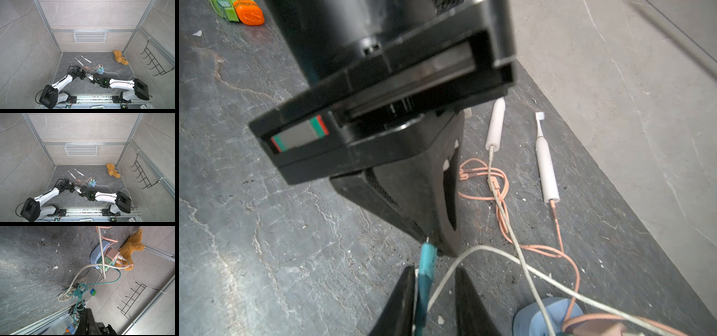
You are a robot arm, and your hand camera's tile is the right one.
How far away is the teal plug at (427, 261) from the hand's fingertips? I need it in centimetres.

1.4 centimetres

